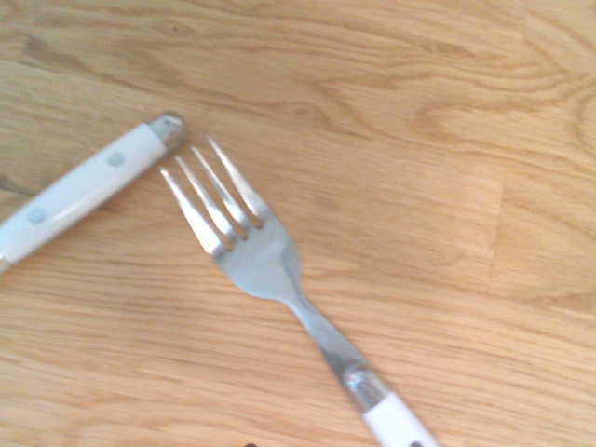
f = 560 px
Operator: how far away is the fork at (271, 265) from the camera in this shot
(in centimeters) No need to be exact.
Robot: 21 cm
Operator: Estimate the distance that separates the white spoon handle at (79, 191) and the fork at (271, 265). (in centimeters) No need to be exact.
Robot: 7 cm
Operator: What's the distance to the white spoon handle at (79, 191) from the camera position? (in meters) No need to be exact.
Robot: 0.19 m
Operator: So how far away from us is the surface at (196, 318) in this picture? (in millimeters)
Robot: 200 mm
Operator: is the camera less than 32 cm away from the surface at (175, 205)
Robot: yes
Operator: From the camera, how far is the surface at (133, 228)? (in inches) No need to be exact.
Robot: 8 in
